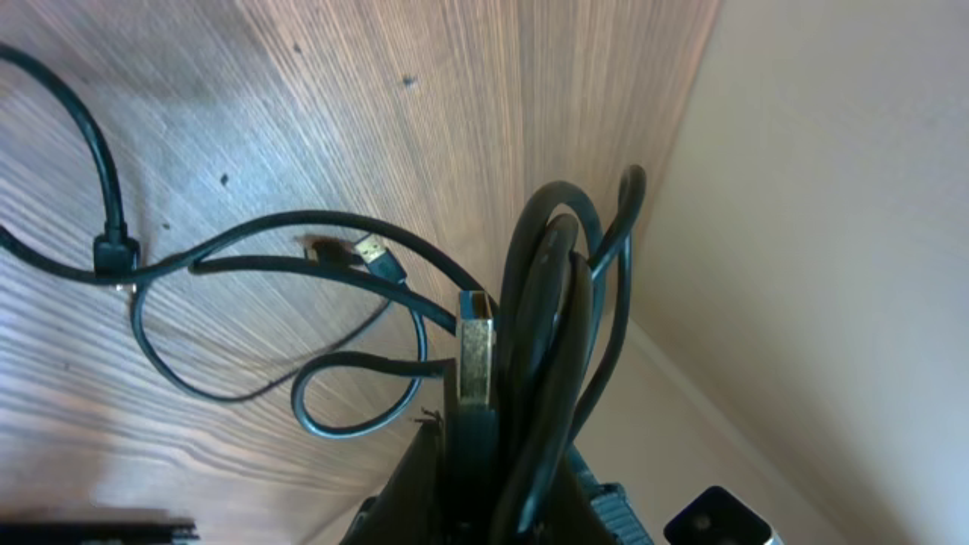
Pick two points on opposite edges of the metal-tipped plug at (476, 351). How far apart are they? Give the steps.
Physical size ≈ 1.9 cm
Opposite edges: (476, 291), (476, 409)
Apparent size = 409 - 291 = 118 px
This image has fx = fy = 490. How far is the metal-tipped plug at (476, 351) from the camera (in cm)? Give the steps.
Depth = focal length × physical size / apparent size = 490 × 1.9 / 118 = 7.9 cm
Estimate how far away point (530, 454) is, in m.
0.070
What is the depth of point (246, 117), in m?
0.258
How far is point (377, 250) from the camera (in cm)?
39.4
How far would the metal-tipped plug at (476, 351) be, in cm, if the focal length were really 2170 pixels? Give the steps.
Depth = focal length × physical size / apparent size = 2170 × 1.9 / 118 = 34.9 cm
